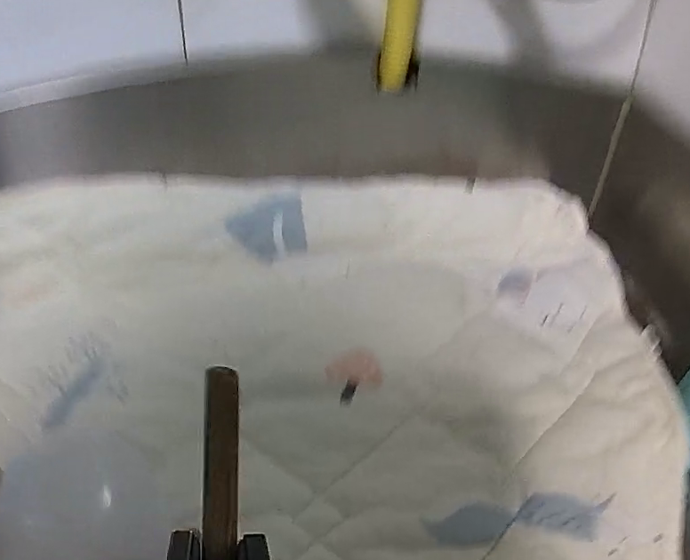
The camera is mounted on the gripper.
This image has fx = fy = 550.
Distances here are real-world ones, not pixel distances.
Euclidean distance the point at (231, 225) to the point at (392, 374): 123 mm
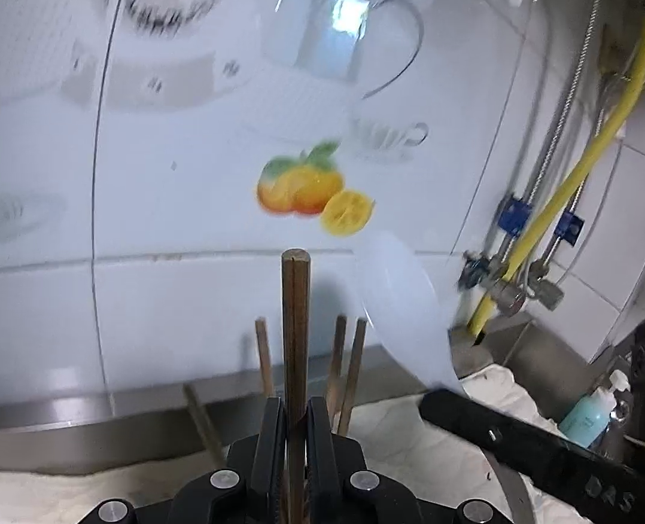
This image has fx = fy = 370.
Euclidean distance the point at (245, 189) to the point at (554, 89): 380 mm
